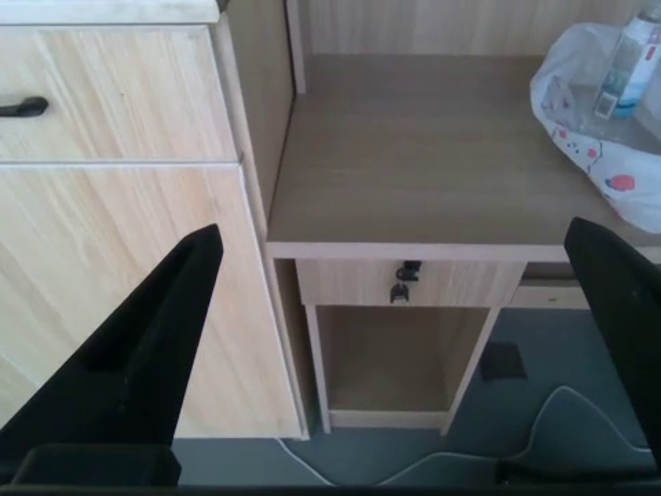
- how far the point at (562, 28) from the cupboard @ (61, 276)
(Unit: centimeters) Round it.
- approximately 88 centimeters
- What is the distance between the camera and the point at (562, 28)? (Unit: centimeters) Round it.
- approximately 77 centimeters
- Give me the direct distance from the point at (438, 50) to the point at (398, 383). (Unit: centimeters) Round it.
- approximately 71 centimeters
